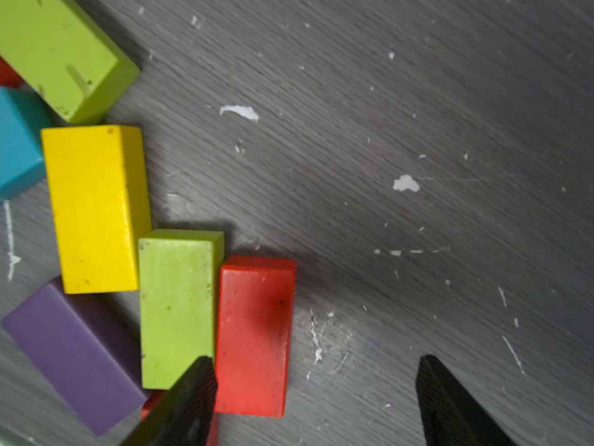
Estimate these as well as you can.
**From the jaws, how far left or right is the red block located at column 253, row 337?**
2.9 cm to the left

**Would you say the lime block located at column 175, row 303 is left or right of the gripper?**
left

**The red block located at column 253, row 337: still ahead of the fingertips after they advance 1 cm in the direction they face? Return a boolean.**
true

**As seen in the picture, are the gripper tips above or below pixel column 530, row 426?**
above

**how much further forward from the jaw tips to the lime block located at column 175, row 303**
2.7 cm

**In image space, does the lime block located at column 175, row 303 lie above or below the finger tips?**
above

